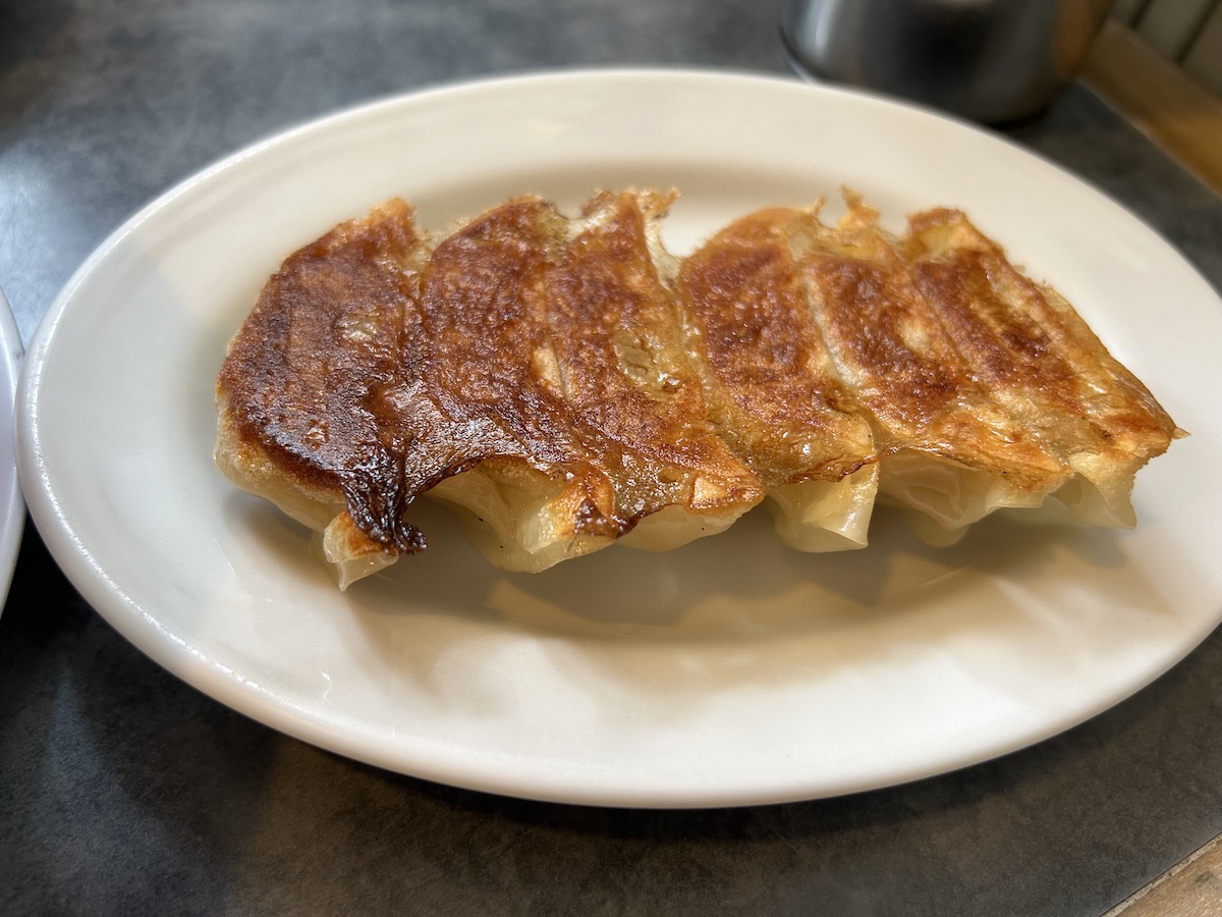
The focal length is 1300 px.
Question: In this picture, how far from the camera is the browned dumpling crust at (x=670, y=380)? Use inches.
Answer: 9.1 inches

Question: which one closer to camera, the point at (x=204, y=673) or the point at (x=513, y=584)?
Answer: the point at (x=204, y=673)

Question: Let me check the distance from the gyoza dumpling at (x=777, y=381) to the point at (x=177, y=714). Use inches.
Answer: 4.7 inches

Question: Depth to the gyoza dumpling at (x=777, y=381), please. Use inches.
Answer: 9.2 inches

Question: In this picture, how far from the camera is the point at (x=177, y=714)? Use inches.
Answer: 8.8 inches

